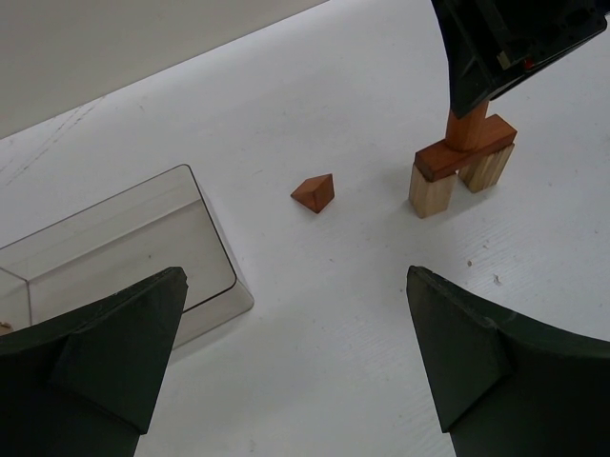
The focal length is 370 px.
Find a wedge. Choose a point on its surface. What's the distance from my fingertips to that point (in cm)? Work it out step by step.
Where the fingertips would meet: at (293, 274), depth ≈ 14.9 cm
Wedge: at (315, 193), depth ≈ 37.9 cm
Ahead = object depth − fingertip depth = 37.9 − 14.9 = 23.0 cm
Right of the fingertips ≈ 1.3 cm
Down from the fingertips ≈ -5.7 cm
Distance = √(ahead² + right² + down²) = √(23.0² + 1.3² + (-5.7)²) = 23.7 cm
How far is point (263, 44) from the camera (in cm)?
57.5
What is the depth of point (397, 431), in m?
0.294
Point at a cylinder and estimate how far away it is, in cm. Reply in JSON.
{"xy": [467, 127], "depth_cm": 30.4}
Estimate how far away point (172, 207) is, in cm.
43.1
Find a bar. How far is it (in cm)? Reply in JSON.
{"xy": [464, 151], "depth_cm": 32.6}
